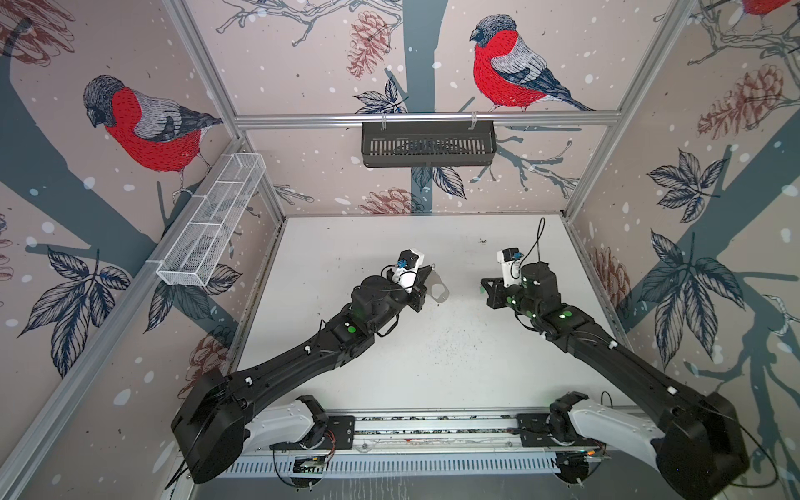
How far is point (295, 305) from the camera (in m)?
0.99
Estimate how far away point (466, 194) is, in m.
1.24
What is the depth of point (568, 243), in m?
1.15
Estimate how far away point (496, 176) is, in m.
1.17
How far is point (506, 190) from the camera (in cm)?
122.1
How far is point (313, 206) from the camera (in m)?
1.27
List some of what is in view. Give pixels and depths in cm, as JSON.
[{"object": "aluminium base rail", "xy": [395, 444], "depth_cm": 73.6}]
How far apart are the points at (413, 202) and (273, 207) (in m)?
0.57
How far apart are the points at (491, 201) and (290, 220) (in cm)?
83.7
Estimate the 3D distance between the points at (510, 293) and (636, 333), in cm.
50.6
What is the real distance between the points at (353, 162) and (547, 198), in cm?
78.7
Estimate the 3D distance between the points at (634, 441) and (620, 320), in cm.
58.0
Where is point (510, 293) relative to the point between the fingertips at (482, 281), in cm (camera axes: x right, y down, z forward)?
3.7, 1.4, -11.6
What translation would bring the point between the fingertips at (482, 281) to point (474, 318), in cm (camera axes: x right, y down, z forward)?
0.6, 13.4, 12.7
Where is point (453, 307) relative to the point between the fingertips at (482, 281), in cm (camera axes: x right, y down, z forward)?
-5.9, 10.5, 15.1
